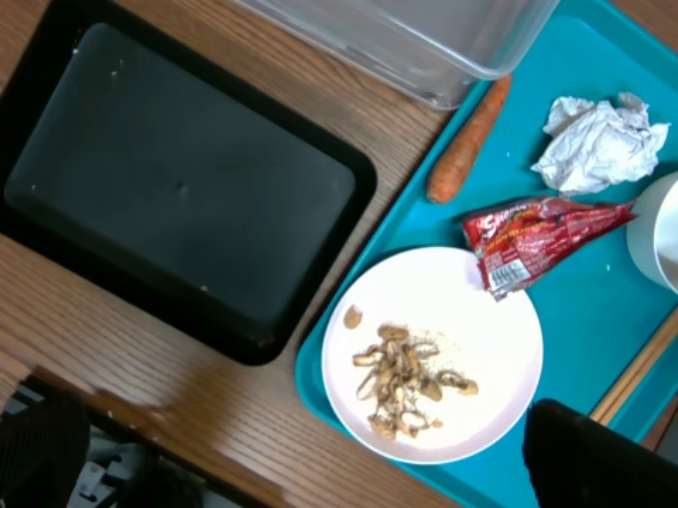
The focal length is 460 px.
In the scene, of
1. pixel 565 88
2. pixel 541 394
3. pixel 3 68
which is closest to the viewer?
pixel 3 68

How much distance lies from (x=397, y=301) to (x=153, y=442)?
0.242 meters

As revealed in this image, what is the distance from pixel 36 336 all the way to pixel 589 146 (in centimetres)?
46.5

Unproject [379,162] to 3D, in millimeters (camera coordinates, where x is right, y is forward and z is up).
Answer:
(33, 385, 76)

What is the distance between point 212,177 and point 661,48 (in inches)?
14.87

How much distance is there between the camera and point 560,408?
8.8 cm

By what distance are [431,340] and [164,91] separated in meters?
0.299

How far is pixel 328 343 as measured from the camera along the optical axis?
14.88 inches

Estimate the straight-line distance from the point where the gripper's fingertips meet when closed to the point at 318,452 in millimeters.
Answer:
339

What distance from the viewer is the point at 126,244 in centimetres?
36.3

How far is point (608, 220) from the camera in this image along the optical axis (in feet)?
1.218

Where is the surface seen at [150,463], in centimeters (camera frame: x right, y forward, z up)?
(-15.3, 36.0, -17.0)

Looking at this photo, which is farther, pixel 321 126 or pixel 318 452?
pixel 318 452

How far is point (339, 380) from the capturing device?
1.273 ft

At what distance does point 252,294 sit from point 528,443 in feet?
1.000

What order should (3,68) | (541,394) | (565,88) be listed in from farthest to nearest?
(541,394) → (565,88) → (3,68)

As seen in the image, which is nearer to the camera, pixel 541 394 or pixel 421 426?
pixel 421 426

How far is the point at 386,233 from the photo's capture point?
0.381m

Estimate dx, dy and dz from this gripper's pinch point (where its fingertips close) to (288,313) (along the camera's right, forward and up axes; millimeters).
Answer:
(-35, 290, -17)

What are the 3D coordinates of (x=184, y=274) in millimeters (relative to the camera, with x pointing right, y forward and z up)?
(-128, 371, -17)

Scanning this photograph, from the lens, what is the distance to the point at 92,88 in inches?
13.67

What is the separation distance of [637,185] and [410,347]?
241 mm

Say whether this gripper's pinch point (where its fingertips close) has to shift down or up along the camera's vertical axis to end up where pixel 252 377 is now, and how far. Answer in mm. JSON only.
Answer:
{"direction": "down", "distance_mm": 72}

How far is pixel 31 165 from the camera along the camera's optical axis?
0.348 metres

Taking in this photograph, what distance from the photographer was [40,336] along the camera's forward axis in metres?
0.362

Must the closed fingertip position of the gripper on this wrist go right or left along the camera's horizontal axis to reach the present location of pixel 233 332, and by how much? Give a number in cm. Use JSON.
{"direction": "left", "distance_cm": 8.2}
